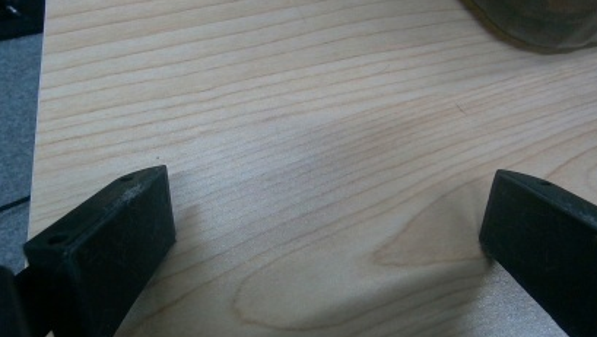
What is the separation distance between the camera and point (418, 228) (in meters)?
0.10

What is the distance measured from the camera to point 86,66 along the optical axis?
4.97 inches

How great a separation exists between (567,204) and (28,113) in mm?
1154

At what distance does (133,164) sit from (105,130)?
19 millimetres

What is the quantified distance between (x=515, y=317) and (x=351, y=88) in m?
0.09

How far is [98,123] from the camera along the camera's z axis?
115mm

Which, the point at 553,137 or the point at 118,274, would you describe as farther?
the point at 553,137

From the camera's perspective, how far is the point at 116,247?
64 millimetres

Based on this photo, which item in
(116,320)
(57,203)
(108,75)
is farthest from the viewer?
(108,75)

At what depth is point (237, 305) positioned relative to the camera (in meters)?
0.09

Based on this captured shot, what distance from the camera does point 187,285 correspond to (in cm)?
9.3

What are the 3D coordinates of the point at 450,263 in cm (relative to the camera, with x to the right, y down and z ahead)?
(4.6, 2.9, 9.5)

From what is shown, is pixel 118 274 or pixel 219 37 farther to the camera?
pixel 219 37

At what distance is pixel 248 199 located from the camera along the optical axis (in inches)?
4.09

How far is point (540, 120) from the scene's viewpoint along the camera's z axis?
4.62 inches

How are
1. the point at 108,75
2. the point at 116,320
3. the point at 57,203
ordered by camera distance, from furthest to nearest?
the point at 108,75 > the point at 57,203 > the point at 116,320

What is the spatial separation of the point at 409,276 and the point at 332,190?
35mm

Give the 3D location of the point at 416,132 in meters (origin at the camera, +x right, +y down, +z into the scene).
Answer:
(0.043, -0.013, 0.115)

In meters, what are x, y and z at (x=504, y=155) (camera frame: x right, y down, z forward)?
(0.073, -0.005, 0.111)

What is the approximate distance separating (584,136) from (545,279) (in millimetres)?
77

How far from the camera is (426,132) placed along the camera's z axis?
0.377ft

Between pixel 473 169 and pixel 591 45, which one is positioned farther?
pixel 591 45

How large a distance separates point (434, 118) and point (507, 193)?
0.05m
